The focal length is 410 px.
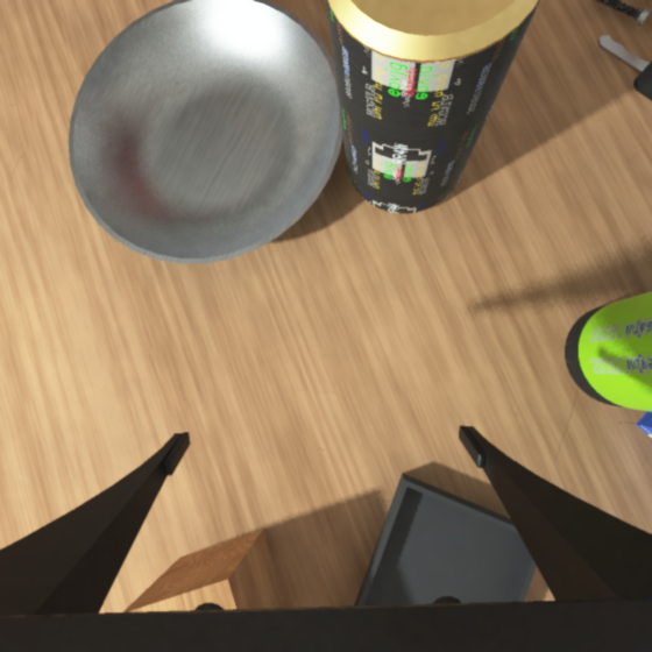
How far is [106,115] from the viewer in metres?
0.242

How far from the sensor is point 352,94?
0.147m

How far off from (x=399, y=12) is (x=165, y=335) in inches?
7.69

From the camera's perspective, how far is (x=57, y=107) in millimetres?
266

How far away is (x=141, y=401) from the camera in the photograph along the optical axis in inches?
9.35

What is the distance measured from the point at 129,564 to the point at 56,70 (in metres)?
0.314

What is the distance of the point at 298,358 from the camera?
229 millimetres

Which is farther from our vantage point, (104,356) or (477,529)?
(104,356)

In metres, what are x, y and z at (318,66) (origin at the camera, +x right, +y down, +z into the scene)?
(-0.004, -0.143, 0.223)

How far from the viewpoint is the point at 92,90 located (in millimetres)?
235

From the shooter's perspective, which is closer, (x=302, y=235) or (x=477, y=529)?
(x=477, y=529)

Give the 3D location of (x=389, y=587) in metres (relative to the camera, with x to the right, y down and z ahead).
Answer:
(0.032, 0.134, 0.208)

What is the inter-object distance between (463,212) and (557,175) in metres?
0.054

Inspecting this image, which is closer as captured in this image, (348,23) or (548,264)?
(348,23)

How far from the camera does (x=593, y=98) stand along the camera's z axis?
226mm

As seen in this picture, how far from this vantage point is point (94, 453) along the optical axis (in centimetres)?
23.7

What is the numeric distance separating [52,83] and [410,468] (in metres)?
0.332
